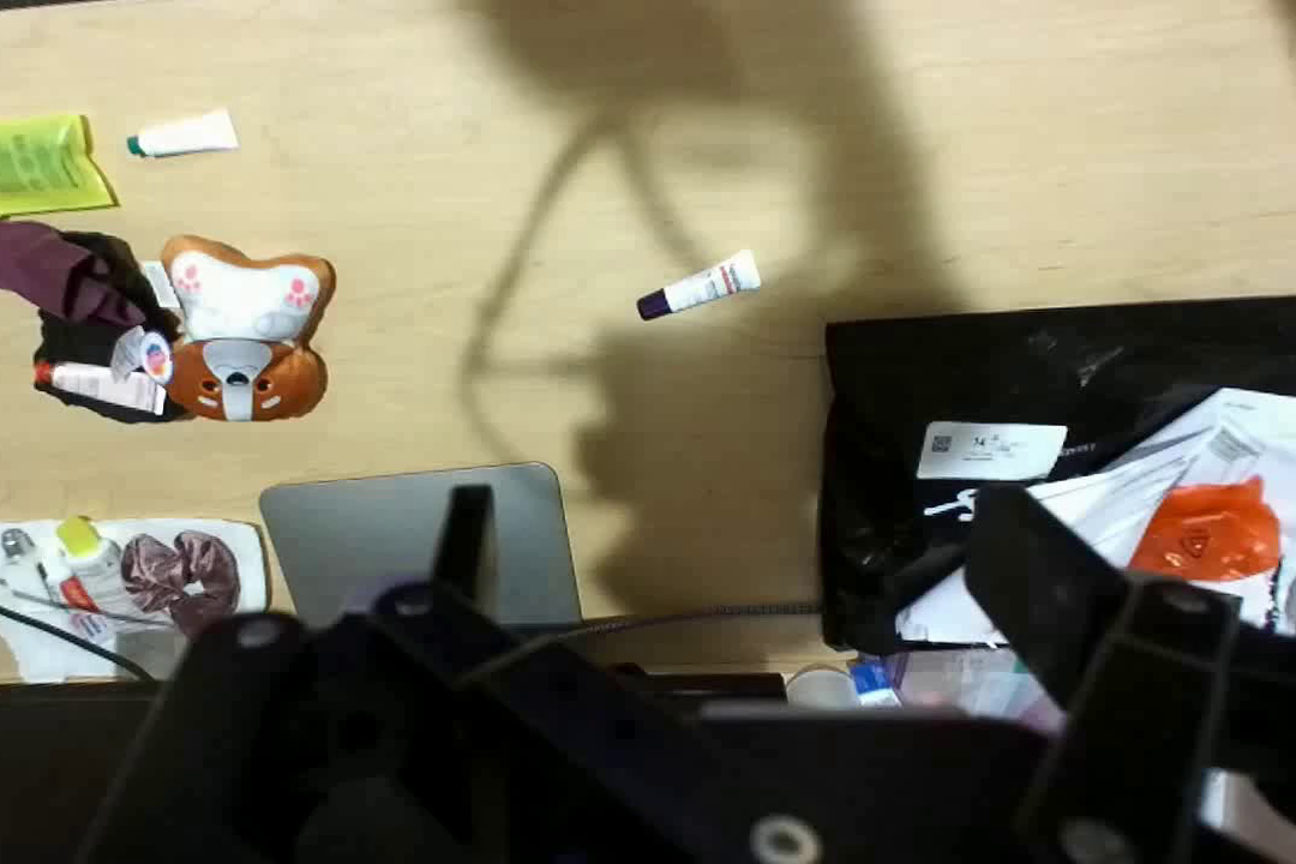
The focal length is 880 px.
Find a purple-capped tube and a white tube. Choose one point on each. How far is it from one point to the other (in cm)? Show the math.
Purple-capped tube: pixel (700, 283), depth ≈ 60.4 cm
White tube: pixel (187, 133), depth ≈ 57.3 cm
Offset across the image ≈ 35.0 cm
Depth offset = 60.4 - 57.3 = 3.1 cm
Distance = √(offset across the image² + depth offset²) = √(35.0² + 3.1²) = 35.1 cm
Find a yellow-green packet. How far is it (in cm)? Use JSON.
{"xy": [30, 166], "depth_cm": 57.7}
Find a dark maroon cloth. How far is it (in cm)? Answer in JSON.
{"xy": [22, 258], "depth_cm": 57.4}
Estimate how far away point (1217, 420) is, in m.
0.595
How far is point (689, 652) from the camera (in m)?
0.768
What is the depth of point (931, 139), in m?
0.554
